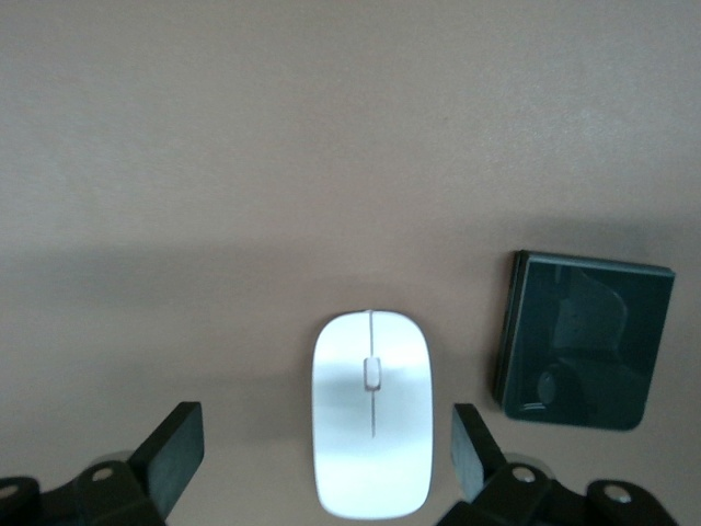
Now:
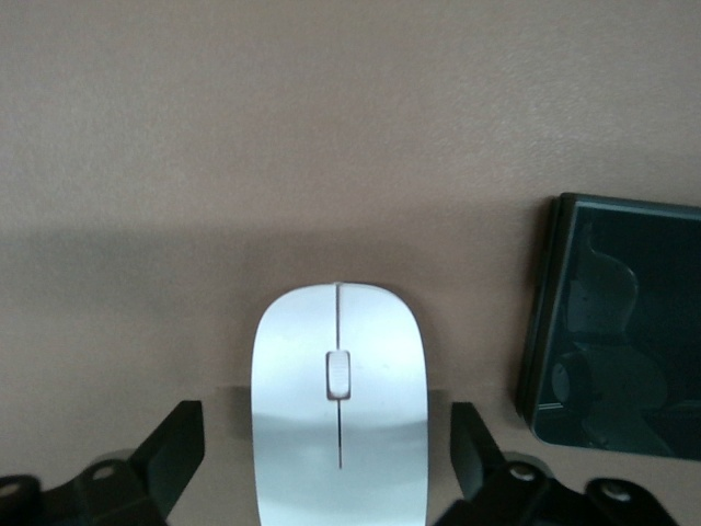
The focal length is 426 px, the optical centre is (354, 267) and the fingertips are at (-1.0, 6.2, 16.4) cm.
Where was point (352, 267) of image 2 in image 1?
[378, 299]
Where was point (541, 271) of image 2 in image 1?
[508, 301]
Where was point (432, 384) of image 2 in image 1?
[434, 380]
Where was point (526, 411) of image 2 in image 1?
[499, 398]
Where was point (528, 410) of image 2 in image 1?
[500, 397]
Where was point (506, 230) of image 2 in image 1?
[484, 273]
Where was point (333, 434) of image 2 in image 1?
[368, 413]
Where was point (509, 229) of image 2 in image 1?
[486, 272]
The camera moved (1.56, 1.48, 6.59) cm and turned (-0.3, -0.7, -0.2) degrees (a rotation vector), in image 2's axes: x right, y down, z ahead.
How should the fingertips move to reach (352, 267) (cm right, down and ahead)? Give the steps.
Match in image 1: (378, 299)
Lens distortion: small
Without the rotation = (378, 299) rotated by (0.3, 0.7, 0.2) degrees = (383, 297)
Parallax in x = 383 - 352 = 31 px
Pixels from centre = 383 - 354 = 29 px
Depth = (focal length * move right - pixels from centre * move ahead) / parallax = (426 * 1.56 - 29 * 6.59) / 31 = (664.56 - 191.11) / 31 = 473.45 / 31 = 15.3 cm
Right of the camera = (x - centre x) * depth / focal length = (352 - 354) * 15.3 / 426 = -0.1 cm
Down from the camera = (y - centre y) * depth / focal length = (267 - 267) * 15.3 / 426 = 0.0 cm
From the fingertips = (right, down, depth) - fingertips = (-0.1, 0.0, 15.3) - (-1.0, 6.2, 16.4) = (0.9, -6.2, -1.1) cm
Would the fingertips close on that exact spot? no
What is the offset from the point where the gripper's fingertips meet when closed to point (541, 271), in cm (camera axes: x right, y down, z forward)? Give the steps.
Match in image 1: (508, 301)
Lens distortion: small
Without the rotation = (508, 301) rotated by (0.3, 0.7, 0.2) degrees = (514, 299)
Parallax in y = 299 - 271 = 28 px
Pixels from centre = 299 - 267 = 32 px
Depth = (focal length * move down - pixels from centre * move ahead) / parallax = (426 * 1.48 - 32 * 6.59) / 28 = (630.48 - 210.88) / 28 = 419.6 / 28 = 15.0 cm
Right of the camera = (x - centre x) * depth / focal length = (541 - 354) * 15.0 / 426 = 6.6 cm
Down from the camera = (y - centre y) * depth / focal length = (271 - 267) * 15.0 / 426 = 0.1 cm
From the fingertips = (right, down, depth) - fingertips = (6.6, 0.1, 15.0) - (-1.0, 6.2, 16.4) = (7.6, -6.1, -1.4) cm
Would the fingertips close on that exact spot? no
